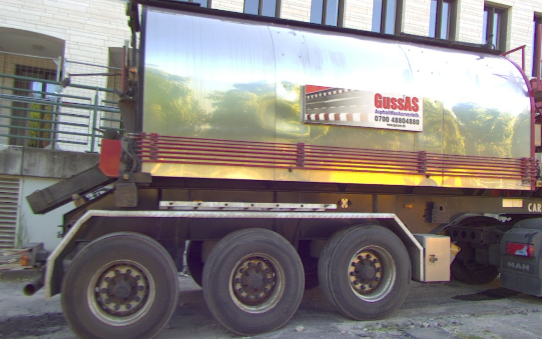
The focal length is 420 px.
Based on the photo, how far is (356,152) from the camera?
15.5 feet

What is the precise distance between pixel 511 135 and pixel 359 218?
2.33 meters

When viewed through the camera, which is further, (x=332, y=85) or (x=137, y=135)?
(x=332, y=85)

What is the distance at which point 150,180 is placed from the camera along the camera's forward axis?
455 cm

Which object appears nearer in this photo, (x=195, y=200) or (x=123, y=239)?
(x=123, y=239)

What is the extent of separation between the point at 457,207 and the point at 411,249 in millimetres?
1244

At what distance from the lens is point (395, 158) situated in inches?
191

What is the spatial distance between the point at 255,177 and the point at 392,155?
164cm

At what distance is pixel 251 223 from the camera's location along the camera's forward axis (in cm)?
471

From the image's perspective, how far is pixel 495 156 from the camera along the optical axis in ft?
17.5

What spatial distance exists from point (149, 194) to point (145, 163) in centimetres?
45

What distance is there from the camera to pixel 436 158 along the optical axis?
16.9ft

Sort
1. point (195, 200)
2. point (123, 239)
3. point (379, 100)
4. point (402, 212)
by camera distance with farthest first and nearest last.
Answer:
point (402, 212)
point (379, 100)
point (195, 200)
point (123, 239)

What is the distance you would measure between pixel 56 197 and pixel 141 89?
154 cm

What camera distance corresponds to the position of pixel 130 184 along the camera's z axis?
3800mm

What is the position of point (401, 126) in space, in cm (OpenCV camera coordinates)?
(152, -48, 490)

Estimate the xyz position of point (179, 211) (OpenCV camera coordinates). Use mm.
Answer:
(-874, 385, 3970)

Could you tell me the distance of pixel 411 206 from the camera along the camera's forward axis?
17.9ft

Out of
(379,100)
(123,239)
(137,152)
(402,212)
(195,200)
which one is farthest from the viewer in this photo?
(402,212)

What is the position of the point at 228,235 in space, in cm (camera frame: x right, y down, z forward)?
(-42, 63, 408)

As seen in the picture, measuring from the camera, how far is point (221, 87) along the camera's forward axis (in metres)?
4.31

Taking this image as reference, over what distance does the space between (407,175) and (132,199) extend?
3152 mm

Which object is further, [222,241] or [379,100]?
[379,100]
